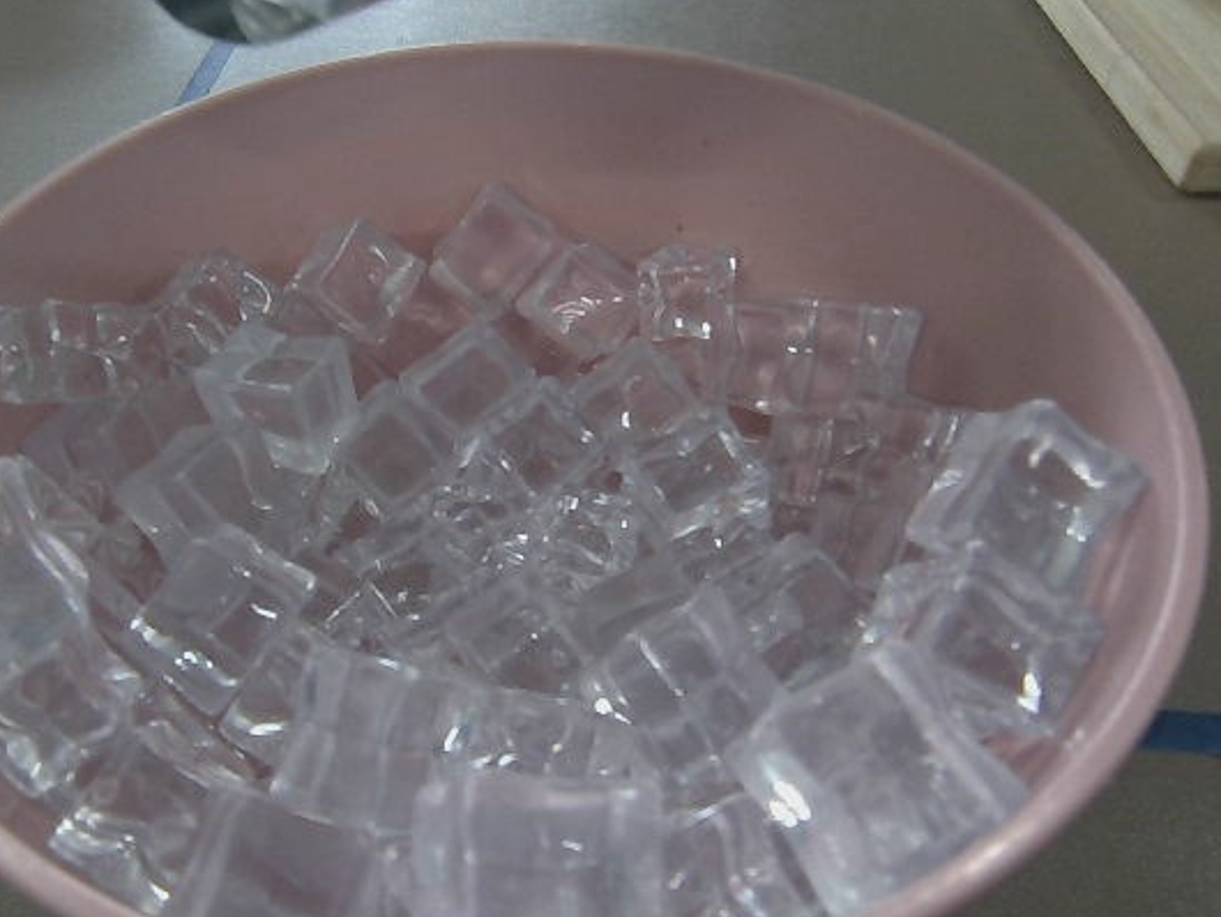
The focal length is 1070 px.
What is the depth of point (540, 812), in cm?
12.9
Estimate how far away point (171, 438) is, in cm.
20.6
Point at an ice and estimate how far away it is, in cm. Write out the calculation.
Location: (878, 789)
Edges: (786, 833), (950, 723)
Size in the image = √((950 − 786)² + (833 − 723)²) = 197 px
Physical size ≈ 2.4 cm
Depth = focal length × physical size / size in the image = 1070 × 2.4 / 197 = 13.0 cm
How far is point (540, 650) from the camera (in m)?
0.204
